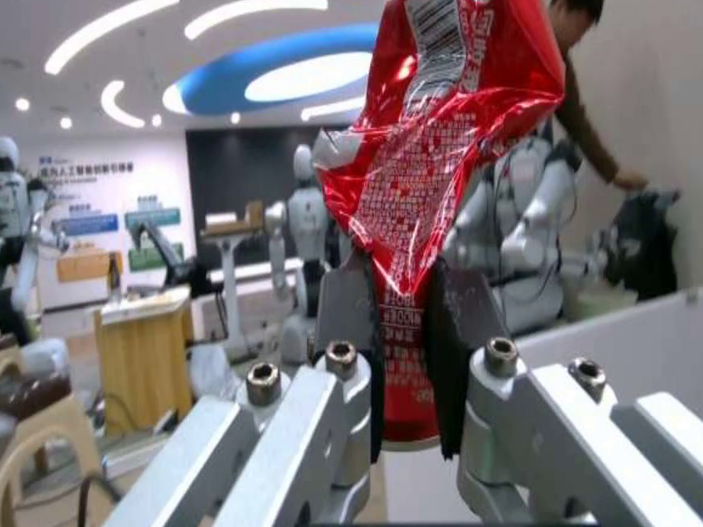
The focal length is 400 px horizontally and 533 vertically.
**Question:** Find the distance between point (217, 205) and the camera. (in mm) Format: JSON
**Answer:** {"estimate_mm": 6617}

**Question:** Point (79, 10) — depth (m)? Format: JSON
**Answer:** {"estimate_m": 4.260}

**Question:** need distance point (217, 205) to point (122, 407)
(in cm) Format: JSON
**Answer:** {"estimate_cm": 485.2}

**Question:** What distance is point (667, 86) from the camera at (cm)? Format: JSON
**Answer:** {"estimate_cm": 178.0}

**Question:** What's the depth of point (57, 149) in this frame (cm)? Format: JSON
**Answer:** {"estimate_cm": 618.9}

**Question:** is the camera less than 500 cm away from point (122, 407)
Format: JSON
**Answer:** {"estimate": true}

